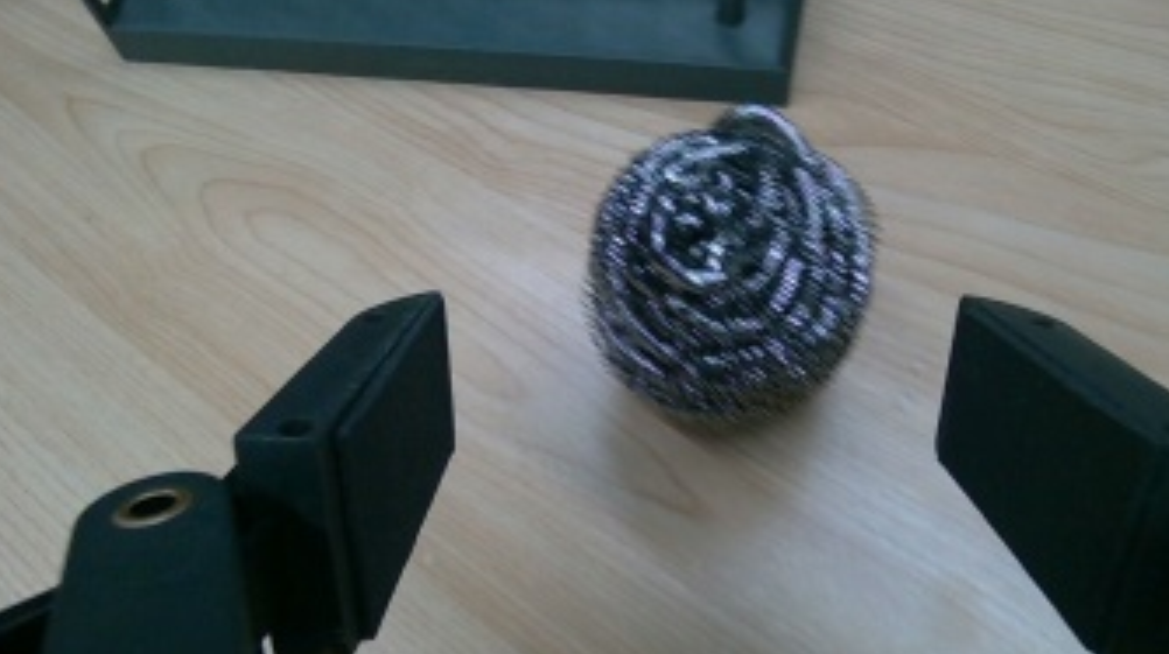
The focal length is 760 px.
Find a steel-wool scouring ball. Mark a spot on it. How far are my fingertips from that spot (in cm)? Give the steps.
Where the fingertips would meet: at (696, 362), depth ≈ 11.2 cm
Steel-wool scouring ball: at (733, 239), depth ≈ 13.1 cm
Ahead = object depth − fingertip depth = 13.1 − 11.2 = 1.9 cm
Right of the fingertips ≈ 0.8 cm
Down from the fingertips ≈ -2.0 cm
Total distance = √(ahead² + right² + down²) = √(1.9² + 0.8² + (-2.0)²) = 2.9 cm
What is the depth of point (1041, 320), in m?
0.094
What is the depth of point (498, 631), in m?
0.146
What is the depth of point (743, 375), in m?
0.132
